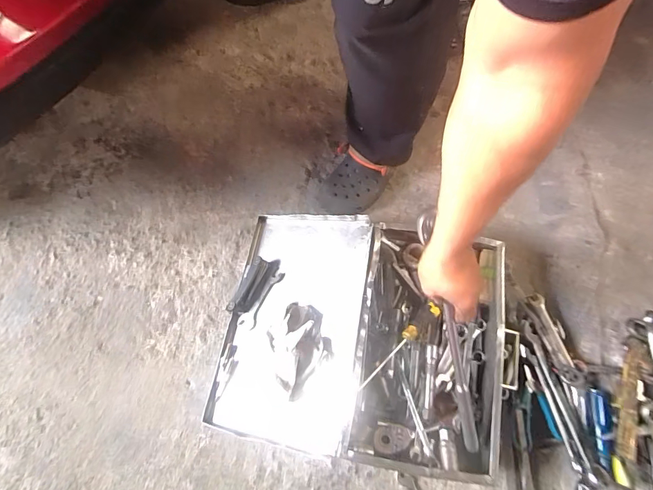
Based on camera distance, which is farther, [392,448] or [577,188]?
[577,188]

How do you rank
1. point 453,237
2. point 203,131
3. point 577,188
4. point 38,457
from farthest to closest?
1. point 203,131
2. point 577,188
3. point 38,457
4. point 453,237

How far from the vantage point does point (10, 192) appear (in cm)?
86.8

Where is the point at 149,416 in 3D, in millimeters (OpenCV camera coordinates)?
(-328, 318, 718)

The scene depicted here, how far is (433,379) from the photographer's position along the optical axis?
685 millimetres

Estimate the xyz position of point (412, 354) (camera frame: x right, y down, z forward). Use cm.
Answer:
(15.5, 19.8, 70.1)

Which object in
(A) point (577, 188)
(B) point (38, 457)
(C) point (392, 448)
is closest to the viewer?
(C) point (392, 448)

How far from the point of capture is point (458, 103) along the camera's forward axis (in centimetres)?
32.2

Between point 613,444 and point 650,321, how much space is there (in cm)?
21.9

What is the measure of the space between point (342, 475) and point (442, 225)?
0.506 meters

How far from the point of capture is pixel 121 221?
0.844 meters

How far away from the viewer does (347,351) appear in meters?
0.651

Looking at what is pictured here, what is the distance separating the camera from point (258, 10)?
1.036m

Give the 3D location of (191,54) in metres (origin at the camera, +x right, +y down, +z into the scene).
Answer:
(-0.344, -0.485, 0.990)

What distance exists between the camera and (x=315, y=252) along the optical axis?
73.7 centimetres

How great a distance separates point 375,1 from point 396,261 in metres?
0.456

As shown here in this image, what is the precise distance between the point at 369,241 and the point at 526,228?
14.66 inches

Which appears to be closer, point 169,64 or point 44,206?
point 44,206

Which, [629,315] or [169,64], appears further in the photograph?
[169,64]

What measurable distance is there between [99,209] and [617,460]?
1079 mm

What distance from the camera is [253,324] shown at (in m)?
0.726

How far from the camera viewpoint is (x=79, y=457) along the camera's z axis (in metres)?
0.694

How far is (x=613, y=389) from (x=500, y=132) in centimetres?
64.0
